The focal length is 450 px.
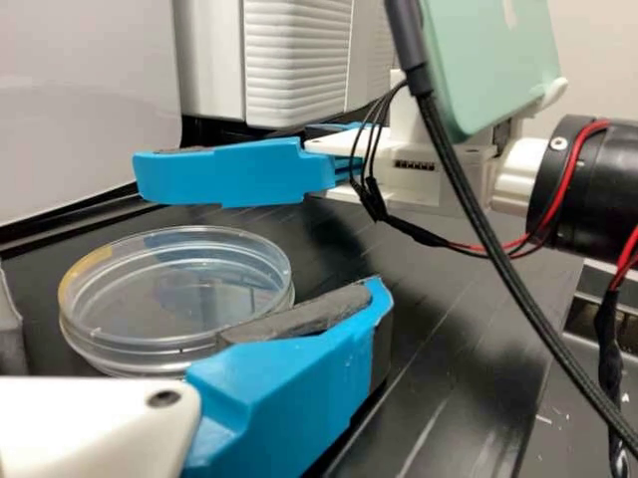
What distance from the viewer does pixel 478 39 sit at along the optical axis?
0.15 metres

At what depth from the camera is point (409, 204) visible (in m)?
0.21

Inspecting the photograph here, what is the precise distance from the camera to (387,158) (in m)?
0.22

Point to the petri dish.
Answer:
[170, 293]

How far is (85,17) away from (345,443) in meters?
0.30

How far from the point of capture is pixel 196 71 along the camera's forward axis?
15.86 inches

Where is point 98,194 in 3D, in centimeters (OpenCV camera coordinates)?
(-16.5, -3.1, 34.2)

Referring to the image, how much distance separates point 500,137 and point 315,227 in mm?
151

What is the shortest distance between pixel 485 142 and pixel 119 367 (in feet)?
0.57

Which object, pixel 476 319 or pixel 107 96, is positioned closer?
pixel 476 319

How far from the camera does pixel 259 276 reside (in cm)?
22.6

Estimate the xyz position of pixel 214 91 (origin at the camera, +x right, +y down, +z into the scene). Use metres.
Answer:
(-0.091, -0.130, 0.405)

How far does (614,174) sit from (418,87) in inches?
3.42

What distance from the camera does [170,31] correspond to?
14.20 inches

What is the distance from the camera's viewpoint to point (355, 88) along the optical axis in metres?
0.52

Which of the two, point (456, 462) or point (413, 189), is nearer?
point (456, 462)

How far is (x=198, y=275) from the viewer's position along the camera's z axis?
228 mm
